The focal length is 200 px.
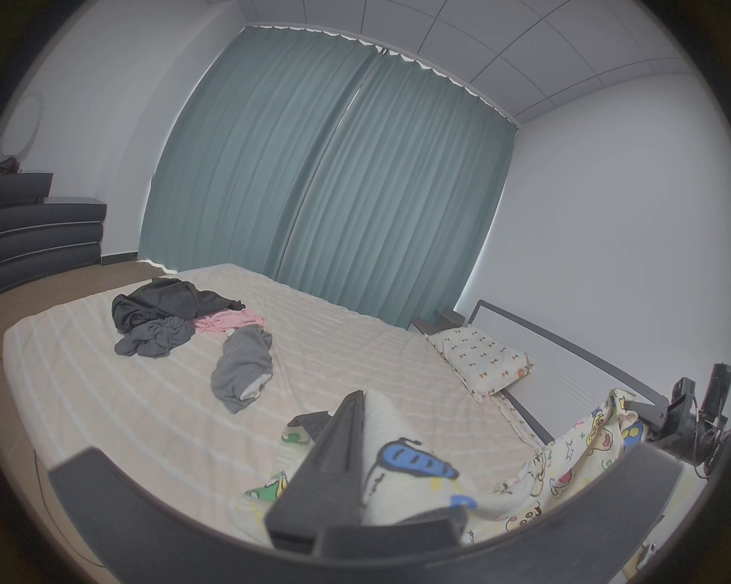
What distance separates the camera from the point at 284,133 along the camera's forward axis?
4.327ft

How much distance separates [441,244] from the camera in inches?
67.04

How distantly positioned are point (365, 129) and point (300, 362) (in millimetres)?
1791

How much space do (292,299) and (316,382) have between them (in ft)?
2.257

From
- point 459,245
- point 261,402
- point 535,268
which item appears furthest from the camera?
point 459,245

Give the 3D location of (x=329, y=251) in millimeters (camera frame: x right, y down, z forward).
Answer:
(-287, -336, 1624)

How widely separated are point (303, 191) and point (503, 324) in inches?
71.23

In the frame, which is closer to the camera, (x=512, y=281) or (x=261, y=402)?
(x=261, y=402)

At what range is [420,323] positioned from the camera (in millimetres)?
1832

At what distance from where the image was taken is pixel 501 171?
154.6cm

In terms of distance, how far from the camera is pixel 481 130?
143.6cm

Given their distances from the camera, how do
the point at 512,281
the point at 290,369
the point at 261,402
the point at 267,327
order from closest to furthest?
the point at 261,402 → the point at 290,369 → the point at 267,327 → the point at 512,281

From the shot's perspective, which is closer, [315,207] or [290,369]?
[290,369]

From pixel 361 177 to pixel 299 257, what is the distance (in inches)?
33.19

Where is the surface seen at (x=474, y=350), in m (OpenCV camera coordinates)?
(0.699, 0.374, 1.117)

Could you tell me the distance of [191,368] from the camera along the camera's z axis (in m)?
0.390

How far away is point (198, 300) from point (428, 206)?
1730mm

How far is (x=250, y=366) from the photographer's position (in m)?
0.429

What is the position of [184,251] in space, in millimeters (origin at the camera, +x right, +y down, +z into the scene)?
(-1770, -390, 1496)

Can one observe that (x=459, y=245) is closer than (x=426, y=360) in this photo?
No

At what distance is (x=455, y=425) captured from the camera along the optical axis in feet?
1.904

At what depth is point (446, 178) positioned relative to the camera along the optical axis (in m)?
1.548

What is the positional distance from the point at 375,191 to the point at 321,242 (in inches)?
24.41
